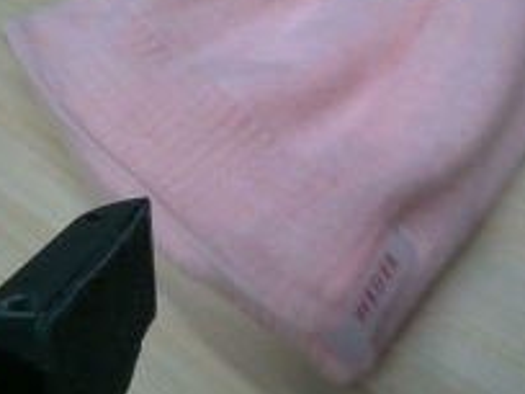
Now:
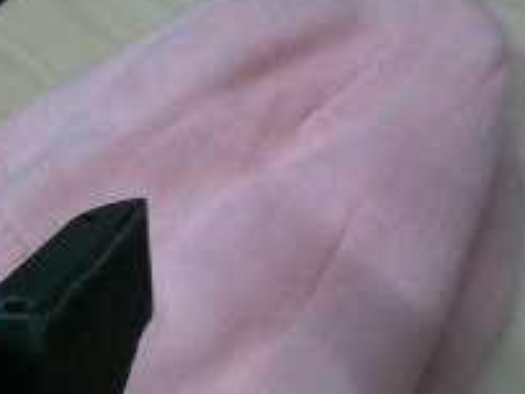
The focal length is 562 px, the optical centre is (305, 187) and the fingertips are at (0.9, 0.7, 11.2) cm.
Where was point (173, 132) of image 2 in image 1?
out of view
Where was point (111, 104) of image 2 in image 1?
out of view
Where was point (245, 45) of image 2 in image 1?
out of view
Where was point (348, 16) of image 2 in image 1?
out of view
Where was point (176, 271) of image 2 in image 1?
[289, 44]
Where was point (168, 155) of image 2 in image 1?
out of view
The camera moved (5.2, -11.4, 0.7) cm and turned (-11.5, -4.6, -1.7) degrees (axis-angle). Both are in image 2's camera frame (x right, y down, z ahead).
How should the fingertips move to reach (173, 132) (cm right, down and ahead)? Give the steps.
Match in image 1: out of view, so can't triangulate
Depth ≈ 18.7 cm
Right of the camera = (x - centre x) · depth / focal length = (173 - 305) · 18.7 / 562 = -4.4 cm
Down from the camera = (y - centre y) · depth / focal length = (132 - 187) · 18.7 / 562 = -1.8 cm
From the fingertips = (right, down, depth) - fingertips = (-4.4, -1.8, 18.7) - (0.9, 0.7, 11.2) = (-5.3, -2.5, 7.5) cm
Between the fingers? no
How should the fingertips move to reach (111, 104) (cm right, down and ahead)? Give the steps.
Match in image 1: out of view, so can't triangulate
Depth ≈ 19.4 cm
Right of the camera = (x - centre x) · depth / focal length = (111 - 305) · 19.4 / 562 = -6.7 cm
Down from the camera = (y - centre y) · depth / focal length = (104 - 187) · 19.4 / 562 = -2.9 cm
From the fingertips = (right, down, depth) - fingertips = (-6.7, -2.9, 19.4) - (0.9, 0.7, 11.2) = (-7.6, -3.6, 8.2) cm
Between the fingers? no
